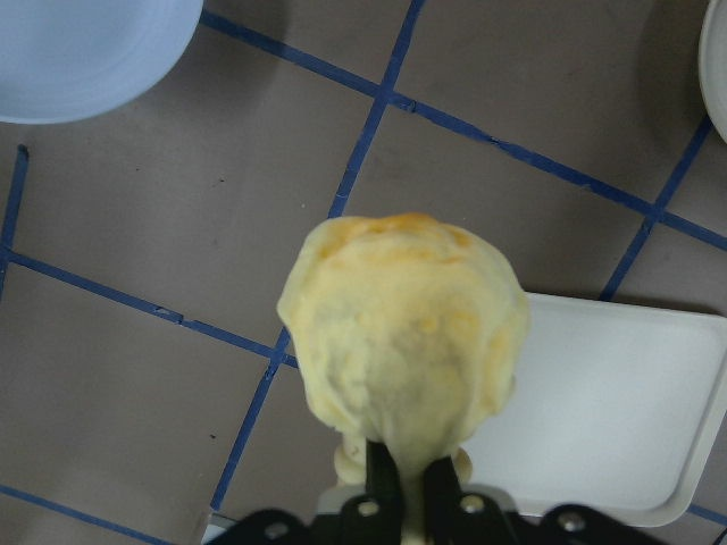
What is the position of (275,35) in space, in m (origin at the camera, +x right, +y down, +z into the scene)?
(-0.066, -0.173, 0.387)

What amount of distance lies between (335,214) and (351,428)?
292mm

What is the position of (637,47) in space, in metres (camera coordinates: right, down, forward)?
(0.198, -0.164, 0.383)

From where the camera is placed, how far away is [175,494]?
1.672 ft

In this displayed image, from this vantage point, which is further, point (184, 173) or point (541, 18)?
point (184, 173)

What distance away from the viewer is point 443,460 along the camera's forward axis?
13.8cm

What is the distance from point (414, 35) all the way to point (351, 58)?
0.158ft

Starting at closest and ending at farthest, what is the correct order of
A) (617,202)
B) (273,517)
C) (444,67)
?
1. (273,517)
2. (444,67)
3. (617,202)

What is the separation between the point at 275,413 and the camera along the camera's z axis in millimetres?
481

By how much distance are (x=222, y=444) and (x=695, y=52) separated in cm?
50.6

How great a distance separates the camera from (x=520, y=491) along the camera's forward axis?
19.54 inches

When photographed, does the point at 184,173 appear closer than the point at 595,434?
Yes

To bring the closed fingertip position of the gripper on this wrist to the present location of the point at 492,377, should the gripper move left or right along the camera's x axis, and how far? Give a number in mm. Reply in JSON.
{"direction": "right", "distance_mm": 25}

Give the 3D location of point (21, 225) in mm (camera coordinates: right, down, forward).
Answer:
(-284, -39, 434)

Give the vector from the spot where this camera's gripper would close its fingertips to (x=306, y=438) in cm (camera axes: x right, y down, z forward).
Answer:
(-6.7, 9.6, 32.8)

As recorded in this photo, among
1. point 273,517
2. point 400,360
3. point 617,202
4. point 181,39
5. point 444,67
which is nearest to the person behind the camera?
point 273,517

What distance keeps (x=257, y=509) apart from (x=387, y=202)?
335mm

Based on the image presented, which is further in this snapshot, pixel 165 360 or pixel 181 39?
pixel 165 360

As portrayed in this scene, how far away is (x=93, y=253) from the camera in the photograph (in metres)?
0.439

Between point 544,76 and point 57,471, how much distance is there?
557 mm

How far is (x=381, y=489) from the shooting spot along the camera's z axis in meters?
0.123

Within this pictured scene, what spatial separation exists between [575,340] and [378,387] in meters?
0.354

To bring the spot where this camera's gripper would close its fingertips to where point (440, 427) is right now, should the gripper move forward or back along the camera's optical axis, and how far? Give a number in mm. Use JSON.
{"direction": "back", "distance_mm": 20}

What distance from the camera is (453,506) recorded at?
0.113 meters

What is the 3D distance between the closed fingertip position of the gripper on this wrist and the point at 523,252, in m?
0.304

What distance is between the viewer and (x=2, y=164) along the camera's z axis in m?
0.420

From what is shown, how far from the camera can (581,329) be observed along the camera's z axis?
1.468 feet
